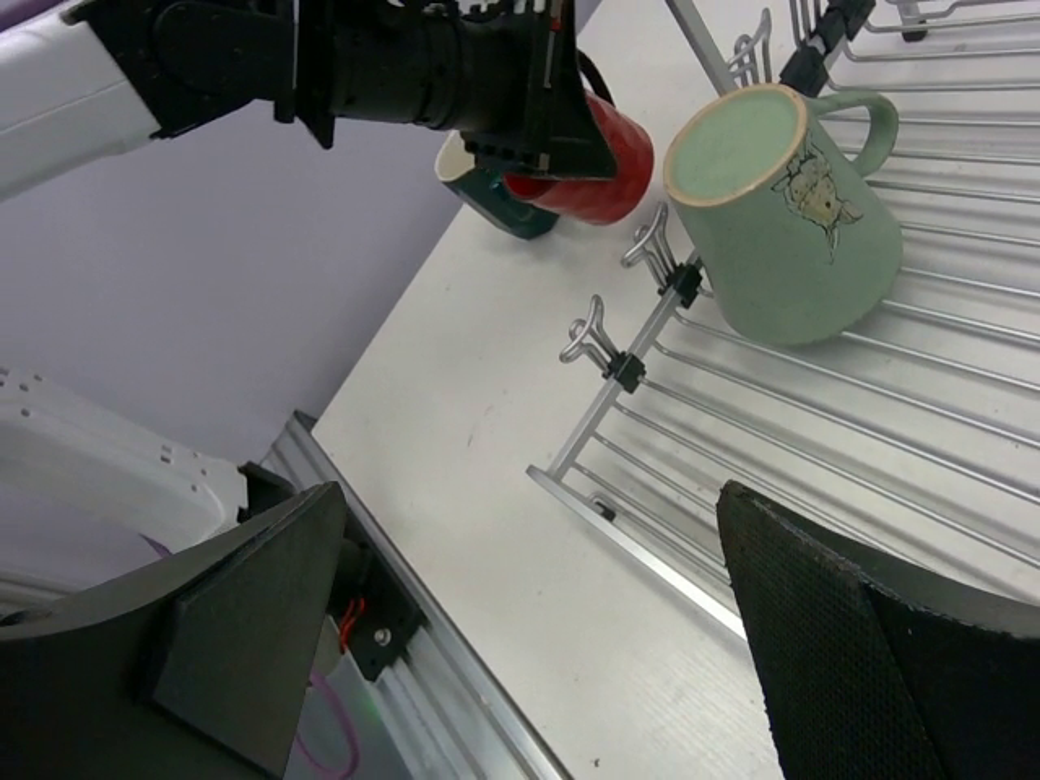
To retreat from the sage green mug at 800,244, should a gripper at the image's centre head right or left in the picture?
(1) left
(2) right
1

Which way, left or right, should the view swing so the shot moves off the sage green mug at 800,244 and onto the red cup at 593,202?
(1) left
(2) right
1

